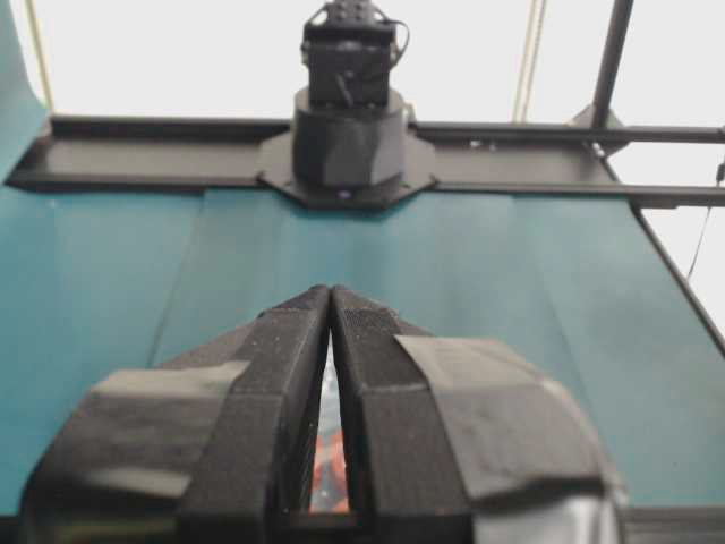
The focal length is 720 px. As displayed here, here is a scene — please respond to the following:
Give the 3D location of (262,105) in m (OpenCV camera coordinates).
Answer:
(-0.163, -0.302, 1.346)

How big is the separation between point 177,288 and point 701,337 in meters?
0.48

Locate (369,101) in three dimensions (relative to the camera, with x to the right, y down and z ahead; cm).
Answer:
(2.4, -19.5, 84.5)

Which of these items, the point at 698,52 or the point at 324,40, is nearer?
the point at 324,40

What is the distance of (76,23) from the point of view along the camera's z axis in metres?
1.28

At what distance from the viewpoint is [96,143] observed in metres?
1.00

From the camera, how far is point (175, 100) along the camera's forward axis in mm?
1346

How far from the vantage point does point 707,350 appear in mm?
621

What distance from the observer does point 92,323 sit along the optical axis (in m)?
0.64

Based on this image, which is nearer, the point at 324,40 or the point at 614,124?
the point at 324,40

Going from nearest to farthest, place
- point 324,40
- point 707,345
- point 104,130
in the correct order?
point 707,345 → point 324,40 → point 104,130

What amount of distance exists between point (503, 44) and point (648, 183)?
1.582 ft

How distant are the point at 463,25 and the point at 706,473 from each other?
95.5 cm

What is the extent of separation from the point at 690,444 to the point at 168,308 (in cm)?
44.7

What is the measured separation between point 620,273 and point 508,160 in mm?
290

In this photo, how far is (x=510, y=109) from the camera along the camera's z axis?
134.1cm

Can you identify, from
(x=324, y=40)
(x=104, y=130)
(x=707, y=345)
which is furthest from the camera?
(x=104, y=130)

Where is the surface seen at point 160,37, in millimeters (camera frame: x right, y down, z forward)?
(-339, -411, 1288)

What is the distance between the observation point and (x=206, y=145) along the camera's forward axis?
3.281ft

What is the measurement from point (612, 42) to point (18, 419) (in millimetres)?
904

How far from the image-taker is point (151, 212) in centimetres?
82.5

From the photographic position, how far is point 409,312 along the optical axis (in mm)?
662

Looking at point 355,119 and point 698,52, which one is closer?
point 355,119
